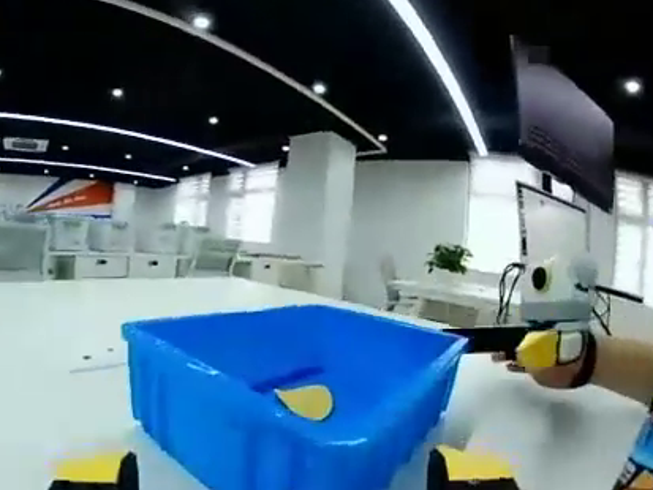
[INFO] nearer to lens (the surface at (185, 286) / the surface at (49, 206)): surface at (185, 286)
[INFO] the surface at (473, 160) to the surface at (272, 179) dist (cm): 330
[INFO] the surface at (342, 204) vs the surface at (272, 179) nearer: surface at (342, 204)
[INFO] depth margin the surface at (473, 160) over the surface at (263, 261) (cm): 155
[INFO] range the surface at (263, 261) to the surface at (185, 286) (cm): 225
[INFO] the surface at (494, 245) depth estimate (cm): 436
